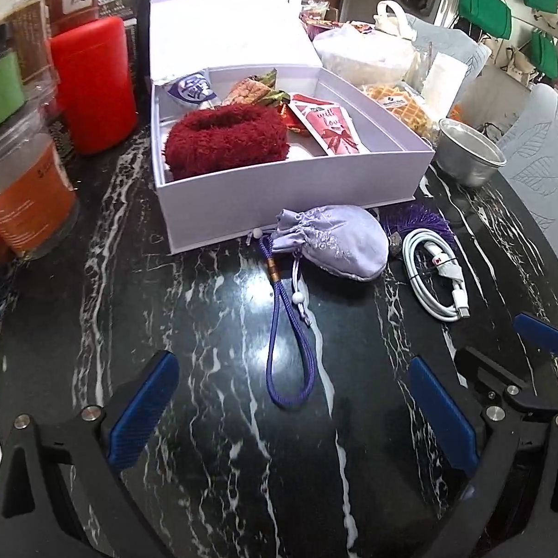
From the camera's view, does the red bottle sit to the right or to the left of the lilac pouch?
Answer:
left
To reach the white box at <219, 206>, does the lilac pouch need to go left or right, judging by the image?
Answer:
left
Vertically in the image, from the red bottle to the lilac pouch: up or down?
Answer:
down
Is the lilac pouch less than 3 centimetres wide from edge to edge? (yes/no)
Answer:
no
